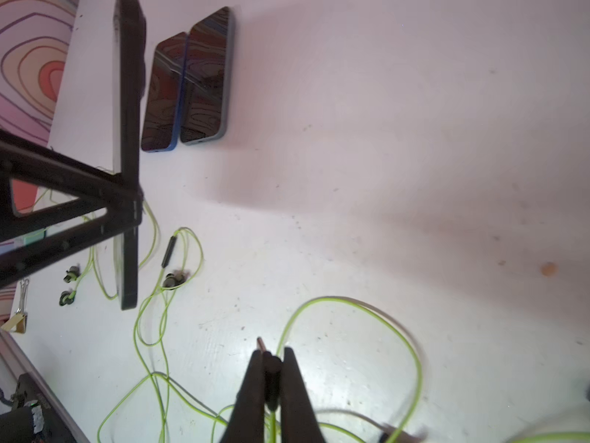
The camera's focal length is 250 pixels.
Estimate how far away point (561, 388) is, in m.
0.13
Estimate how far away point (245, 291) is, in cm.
24.1
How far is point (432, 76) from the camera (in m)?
0.18
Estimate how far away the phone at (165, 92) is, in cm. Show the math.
Actual size ≈ 15.5 cm
Opposite edges: (158, 151), (172, 36)
Size in the image = √((172 − 158)² + (151 − 36)²) = 116 px
Depth = focal length × actual size / size in the image = 250 × 15.5 / 116 = 33.4 cm
